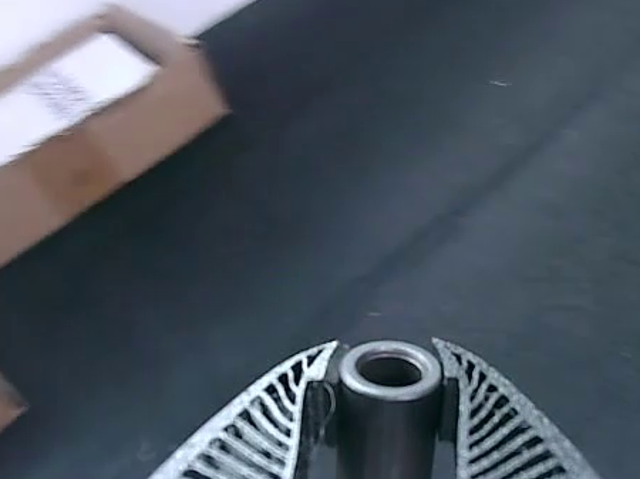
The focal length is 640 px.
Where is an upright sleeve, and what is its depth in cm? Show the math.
Position in the image: (386, 455)
Opposite edges: (331, 443), (434, 447)
Size in pixels = √((434 − 331)² + (447 − 443)²) = 103 px
Actual size ≈ 2.0 cm
Distance from the camera = focal length × actual size / size in pixels = 640 × 2.0 / 103 = 12.4 cm
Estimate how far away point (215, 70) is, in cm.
47.8
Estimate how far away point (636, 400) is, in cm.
25.2
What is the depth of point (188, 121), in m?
0.417
